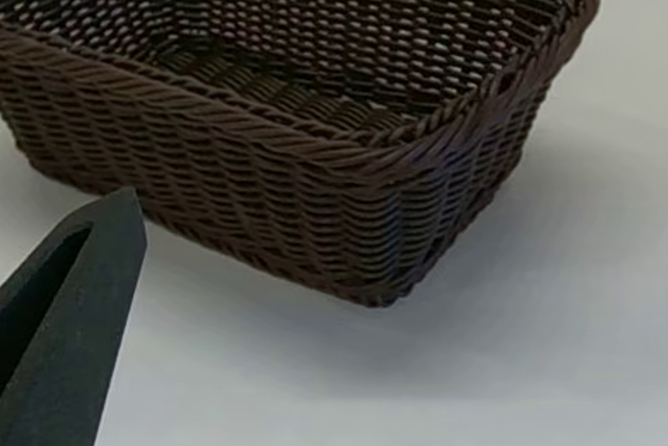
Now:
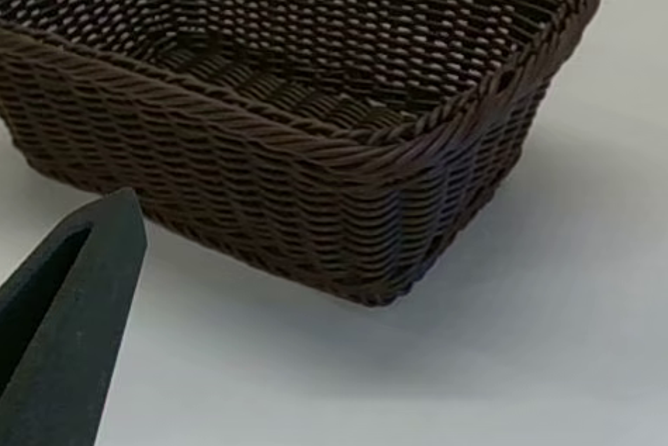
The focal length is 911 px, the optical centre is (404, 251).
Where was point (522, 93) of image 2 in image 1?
[522, 95]
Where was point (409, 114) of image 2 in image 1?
[410, 116]
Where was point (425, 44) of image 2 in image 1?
[426, 47]
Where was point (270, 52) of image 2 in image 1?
[272, 55]
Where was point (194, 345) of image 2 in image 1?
[196, 345]
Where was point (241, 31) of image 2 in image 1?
[242, 34]
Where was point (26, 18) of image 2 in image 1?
[29, 21]
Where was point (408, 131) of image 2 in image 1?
[409, 133]
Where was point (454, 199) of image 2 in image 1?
[455, 200]
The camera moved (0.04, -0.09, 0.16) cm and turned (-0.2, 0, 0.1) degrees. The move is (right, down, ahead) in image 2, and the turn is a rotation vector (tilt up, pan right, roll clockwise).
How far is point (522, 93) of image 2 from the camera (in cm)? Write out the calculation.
In image 1: (522, 95)
Lens distortion: small
With the camera's turn undone = (522, 95) rotated by (0.2, 0, -0.1) degrees = (522, 92)
Shift in y = 92 − 93 = -1 px, too small to triangulate
Depth by eye ≈ 37.1 cm
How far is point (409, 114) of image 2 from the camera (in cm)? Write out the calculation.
In image 1: (410, 116)
Lens distortion: small
With the camera's turn undone = (410, 116) rotated by (0.2, 0, -0.1) degrees = (410, 113)
Shift in x = 410 − 409 = 1 px, too small to triangulate
Depth by eye ≈ 51.7 cm
